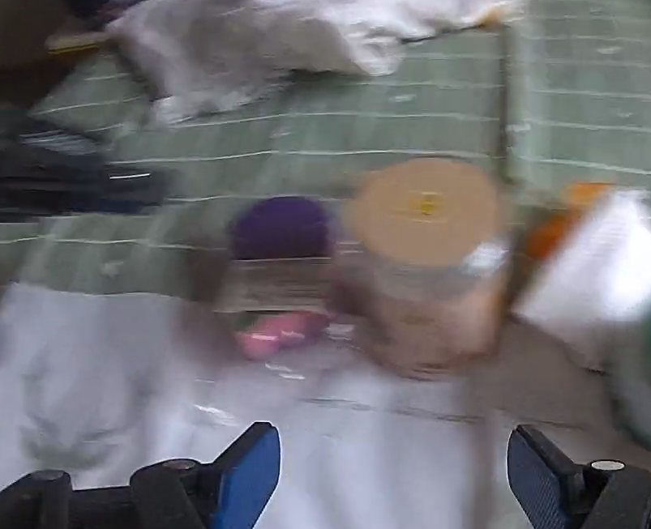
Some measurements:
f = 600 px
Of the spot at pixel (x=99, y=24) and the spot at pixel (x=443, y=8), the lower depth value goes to the spot at pixel (x=443, y=8).
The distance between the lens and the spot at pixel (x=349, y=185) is 17.4in.
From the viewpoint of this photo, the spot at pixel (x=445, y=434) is 12.0in away.
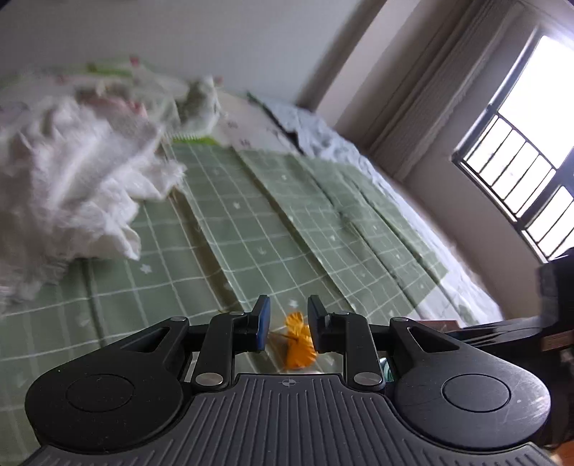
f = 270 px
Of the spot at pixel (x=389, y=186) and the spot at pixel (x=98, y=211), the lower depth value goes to the spot at pixel (x=98, y=211).
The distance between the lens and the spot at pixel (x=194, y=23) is 31.7in.
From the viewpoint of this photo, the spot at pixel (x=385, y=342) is 3.5in away.
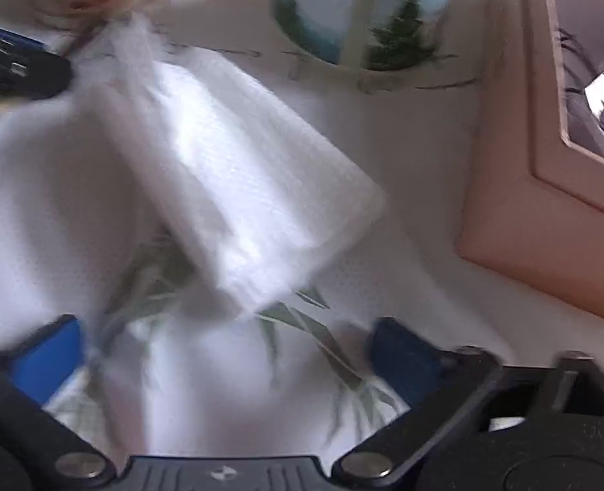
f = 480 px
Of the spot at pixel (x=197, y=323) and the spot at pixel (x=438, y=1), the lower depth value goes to the spot at pixel (x=197, y=323).
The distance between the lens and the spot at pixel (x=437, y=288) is 6.8in.
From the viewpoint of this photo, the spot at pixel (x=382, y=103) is 8.4in away.
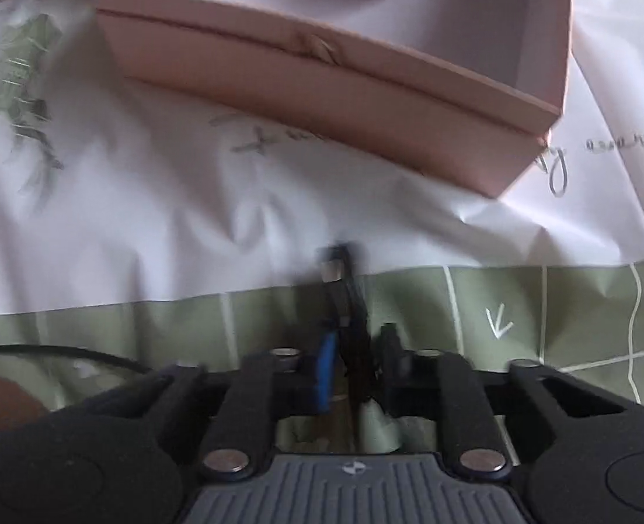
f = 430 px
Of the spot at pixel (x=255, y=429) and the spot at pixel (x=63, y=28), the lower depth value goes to the spot at pixel (x=255, y=429).
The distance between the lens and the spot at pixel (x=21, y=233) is 7.4in.
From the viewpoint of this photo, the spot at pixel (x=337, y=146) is 7.4in away.
